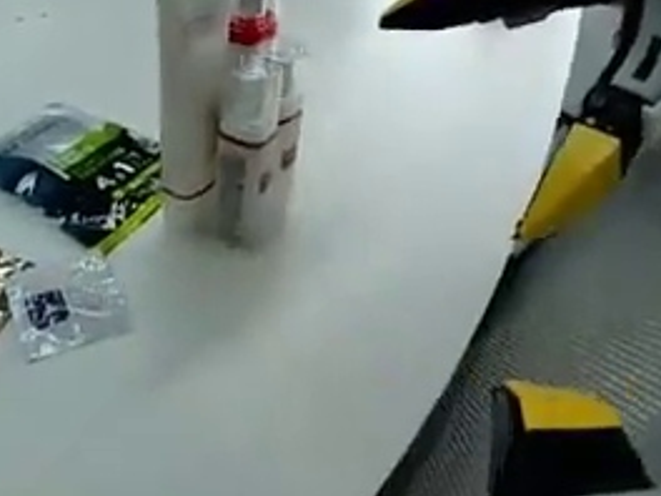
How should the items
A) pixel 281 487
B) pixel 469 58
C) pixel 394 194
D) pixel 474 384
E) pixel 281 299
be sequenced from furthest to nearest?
pixel 469 58, pixel 394 194, pixel 281 299, pixel 474 384, pixel 281 487

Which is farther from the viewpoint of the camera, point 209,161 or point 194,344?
point 209,161

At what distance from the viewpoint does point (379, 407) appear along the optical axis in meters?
0.28

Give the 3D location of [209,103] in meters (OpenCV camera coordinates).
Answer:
(-0.066, -0.080, 0.279)

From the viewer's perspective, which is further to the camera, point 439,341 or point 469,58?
point 469,58

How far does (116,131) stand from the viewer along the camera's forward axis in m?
0.40

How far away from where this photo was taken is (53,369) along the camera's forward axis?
9.64 inches

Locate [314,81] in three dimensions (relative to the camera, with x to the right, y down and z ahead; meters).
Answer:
(-0.013, -0.168, 0.522)

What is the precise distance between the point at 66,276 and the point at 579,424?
279mm

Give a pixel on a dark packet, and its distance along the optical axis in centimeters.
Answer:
(71, 169), 35.2 centimeters

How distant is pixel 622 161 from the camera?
177 millimetres

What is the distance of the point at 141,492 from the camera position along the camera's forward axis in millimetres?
214

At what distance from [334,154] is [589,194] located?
27.8cm

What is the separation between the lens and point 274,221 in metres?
0.34

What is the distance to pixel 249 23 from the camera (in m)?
0.28

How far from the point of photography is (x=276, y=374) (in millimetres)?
277

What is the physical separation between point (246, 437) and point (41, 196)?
22.1 cm

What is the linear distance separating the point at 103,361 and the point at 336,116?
1.023 ft
